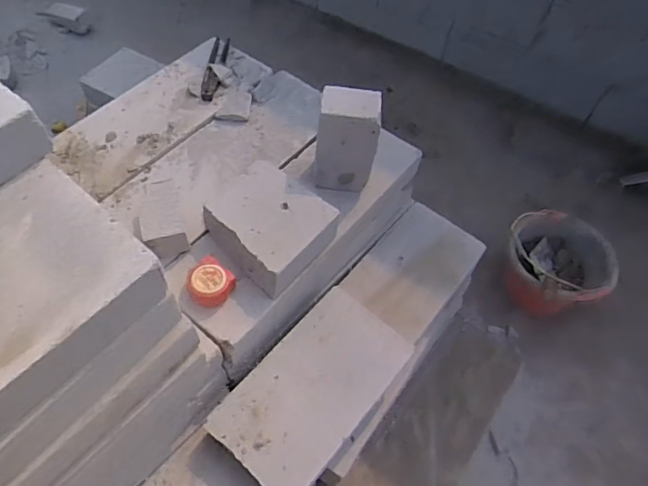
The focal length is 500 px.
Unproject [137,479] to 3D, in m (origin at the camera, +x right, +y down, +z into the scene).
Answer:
(-0.311, 0.395, 0.826)

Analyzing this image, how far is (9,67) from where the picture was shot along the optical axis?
193.5cm

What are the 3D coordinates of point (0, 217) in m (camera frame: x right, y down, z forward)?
(-0.380, -0.030, 0.579)

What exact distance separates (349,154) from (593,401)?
1.00 metres

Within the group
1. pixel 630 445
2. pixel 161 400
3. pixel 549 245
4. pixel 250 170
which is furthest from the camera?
pixel 549 245

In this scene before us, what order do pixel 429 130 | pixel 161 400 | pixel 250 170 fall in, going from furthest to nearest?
pixel 429 130, pixel 250 170, pixel 161 400

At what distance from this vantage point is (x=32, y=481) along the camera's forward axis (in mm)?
590

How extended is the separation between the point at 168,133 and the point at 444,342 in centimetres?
90.2

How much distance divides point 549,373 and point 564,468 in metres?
0.26

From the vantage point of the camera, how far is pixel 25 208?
588 mm

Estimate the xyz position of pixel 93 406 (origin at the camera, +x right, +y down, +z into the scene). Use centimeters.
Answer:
(-29.3, 20.8, 62.7)

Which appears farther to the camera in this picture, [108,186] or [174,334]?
[108,186]

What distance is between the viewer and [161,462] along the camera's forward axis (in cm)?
85.0

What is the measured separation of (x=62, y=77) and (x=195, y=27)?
59.8cm

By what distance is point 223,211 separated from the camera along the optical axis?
0.89 metres

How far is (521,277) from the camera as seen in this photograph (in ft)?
4.56

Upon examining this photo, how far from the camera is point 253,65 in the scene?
47.73 inches

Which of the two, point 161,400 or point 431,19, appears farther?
point 431,19

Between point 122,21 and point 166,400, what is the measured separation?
6.127ft

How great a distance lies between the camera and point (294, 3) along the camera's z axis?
7.640 feet

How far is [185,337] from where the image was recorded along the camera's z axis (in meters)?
0.71

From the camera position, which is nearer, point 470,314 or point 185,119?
point 185,119

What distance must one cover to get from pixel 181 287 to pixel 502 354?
0.97 m
